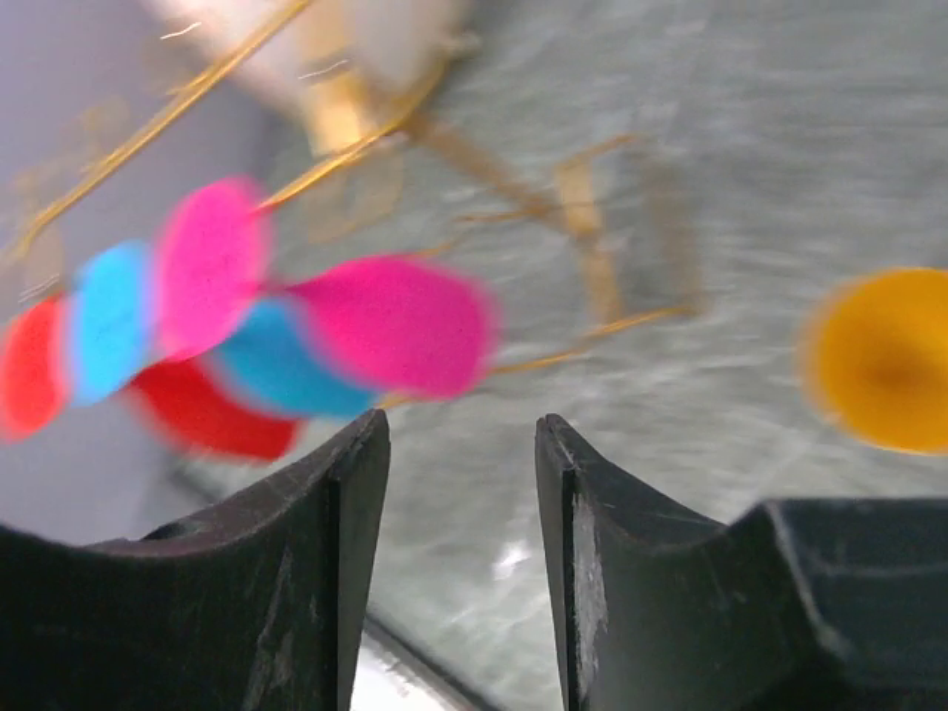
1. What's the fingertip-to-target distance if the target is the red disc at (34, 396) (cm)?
about 28.7cm
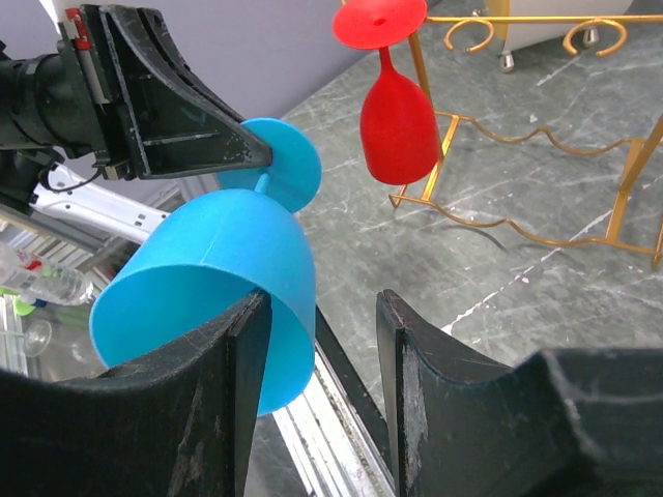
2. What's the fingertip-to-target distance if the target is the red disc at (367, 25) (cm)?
about 25.9cm
